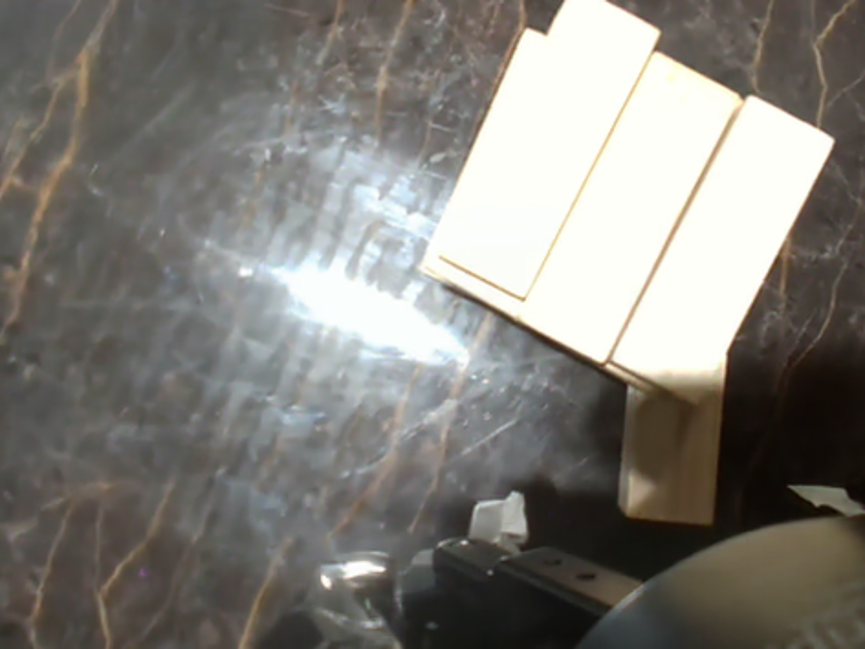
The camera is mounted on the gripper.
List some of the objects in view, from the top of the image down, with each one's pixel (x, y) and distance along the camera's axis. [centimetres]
light wooden block: [503, 131], 20.8 cm
light wooden block: [768, 160], 21.0 cm
light wooden block: [602, 259], 20.8 cm
light wooden block: [669, 457], 23.5 cm

